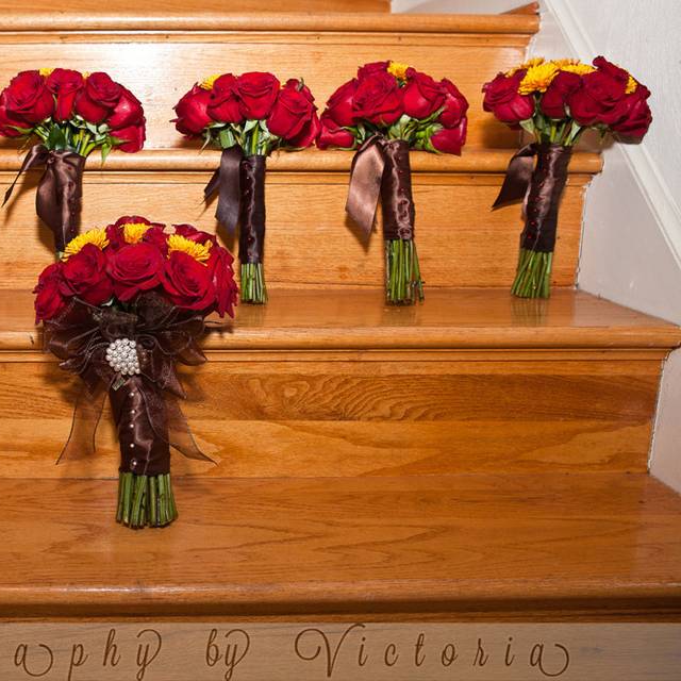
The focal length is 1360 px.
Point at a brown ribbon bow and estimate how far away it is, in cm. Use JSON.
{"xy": [135, 392], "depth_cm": 148.5}
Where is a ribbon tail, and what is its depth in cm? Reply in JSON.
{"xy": [365, 184], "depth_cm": 170.0}
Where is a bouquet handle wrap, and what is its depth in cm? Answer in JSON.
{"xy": [56, 192], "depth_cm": 167.2}
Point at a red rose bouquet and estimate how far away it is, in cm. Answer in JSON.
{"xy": [135, 344], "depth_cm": 146.6}
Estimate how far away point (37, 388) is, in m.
1.602
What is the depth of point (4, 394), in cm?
160.4
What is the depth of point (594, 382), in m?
1.619
